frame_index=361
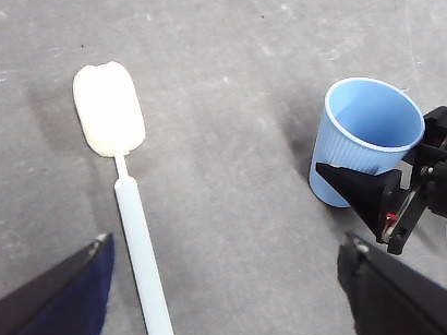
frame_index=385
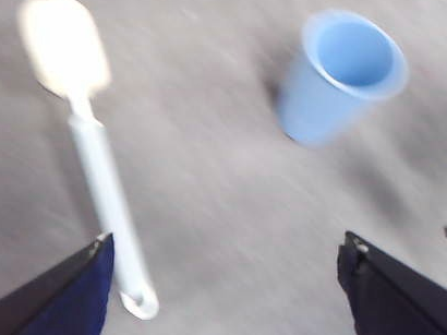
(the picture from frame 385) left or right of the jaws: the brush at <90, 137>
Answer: left
